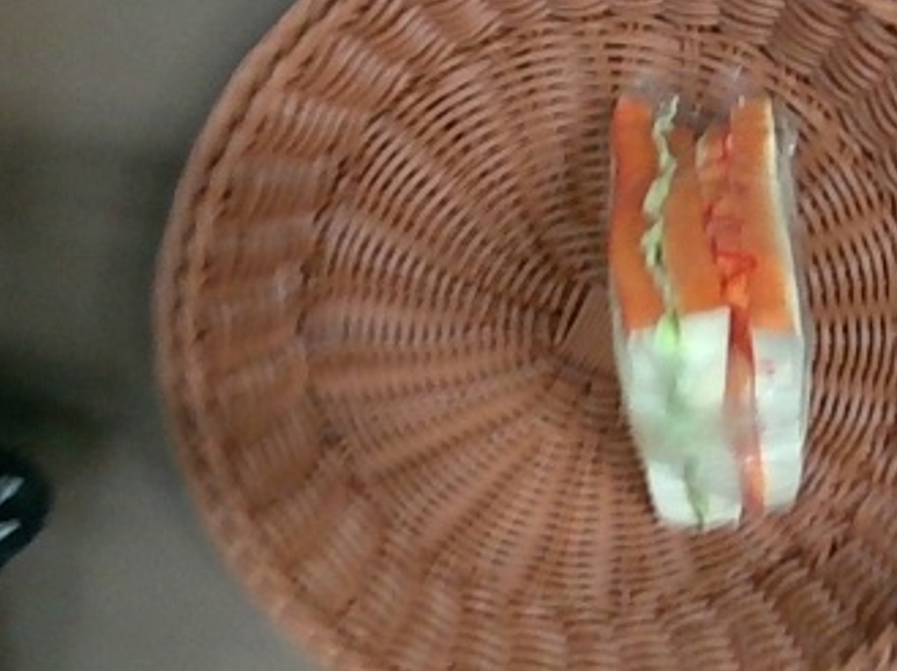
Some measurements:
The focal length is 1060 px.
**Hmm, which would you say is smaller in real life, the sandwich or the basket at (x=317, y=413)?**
the sandwich

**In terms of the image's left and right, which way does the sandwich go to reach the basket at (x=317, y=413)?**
left

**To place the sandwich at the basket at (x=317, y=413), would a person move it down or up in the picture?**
down

